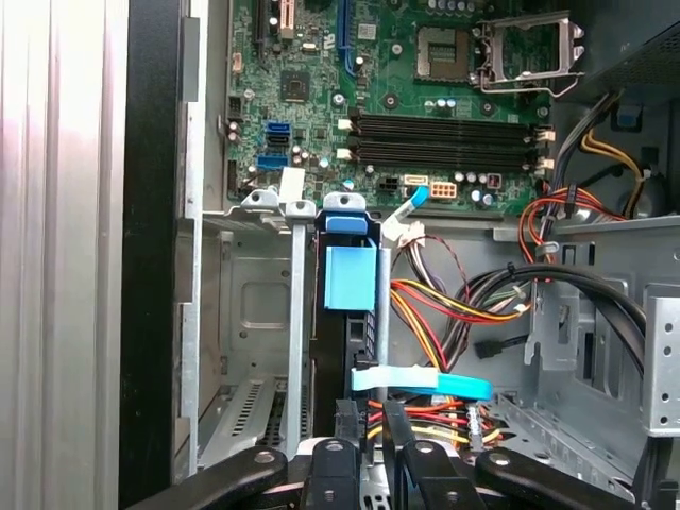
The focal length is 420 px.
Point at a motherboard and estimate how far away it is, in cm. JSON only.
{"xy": [355, 95], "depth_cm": 31.1}
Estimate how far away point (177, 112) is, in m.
0.15
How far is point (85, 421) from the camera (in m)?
0.32
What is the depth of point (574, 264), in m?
0.29
